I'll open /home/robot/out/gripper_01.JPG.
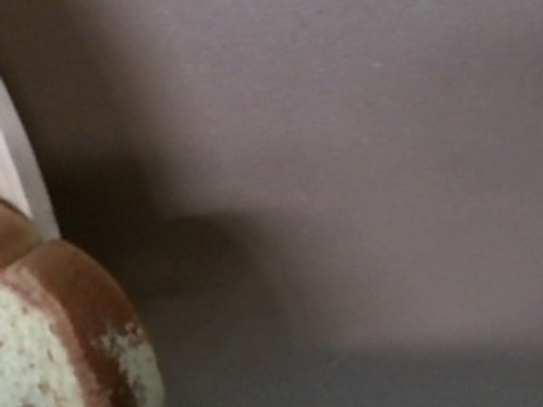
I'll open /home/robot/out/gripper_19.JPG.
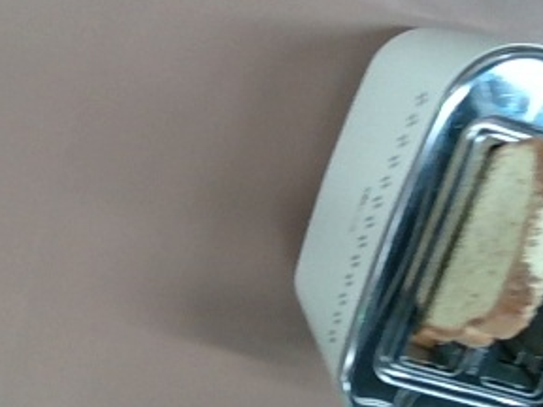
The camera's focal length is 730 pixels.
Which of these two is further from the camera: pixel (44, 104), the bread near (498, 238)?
pixel (44, 104)
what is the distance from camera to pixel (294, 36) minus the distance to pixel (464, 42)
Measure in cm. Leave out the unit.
10.2
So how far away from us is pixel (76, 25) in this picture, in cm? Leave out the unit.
53.4
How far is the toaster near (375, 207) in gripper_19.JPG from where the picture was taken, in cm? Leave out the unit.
45.6
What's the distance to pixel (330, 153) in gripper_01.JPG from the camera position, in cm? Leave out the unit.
17.5
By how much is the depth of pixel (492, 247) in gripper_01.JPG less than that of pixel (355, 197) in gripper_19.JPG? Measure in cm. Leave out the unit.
33.0
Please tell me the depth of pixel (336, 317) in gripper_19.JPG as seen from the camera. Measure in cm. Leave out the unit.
47.7
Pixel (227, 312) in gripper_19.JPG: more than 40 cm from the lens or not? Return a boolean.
true
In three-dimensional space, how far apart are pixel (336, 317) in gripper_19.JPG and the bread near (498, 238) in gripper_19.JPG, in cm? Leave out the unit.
12.8
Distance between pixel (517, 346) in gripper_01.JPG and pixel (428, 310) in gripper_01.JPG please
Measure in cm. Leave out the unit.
2.0
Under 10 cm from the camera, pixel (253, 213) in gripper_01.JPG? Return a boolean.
false
